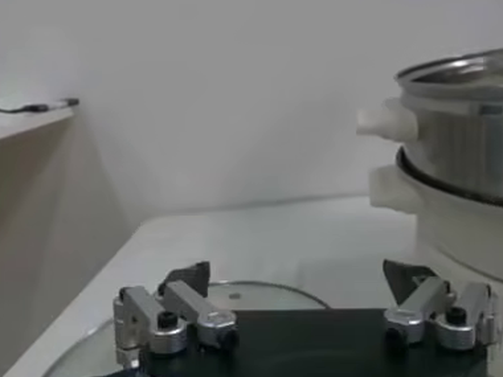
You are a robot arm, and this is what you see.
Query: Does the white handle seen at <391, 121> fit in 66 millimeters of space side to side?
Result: yes
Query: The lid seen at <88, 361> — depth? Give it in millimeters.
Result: approximately 401 millimeters
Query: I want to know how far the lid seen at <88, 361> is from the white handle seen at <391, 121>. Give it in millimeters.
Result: approximately 346 millimeters
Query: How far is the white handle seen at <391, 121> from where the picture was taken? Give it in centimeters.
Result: approximately 31.9 centimeters
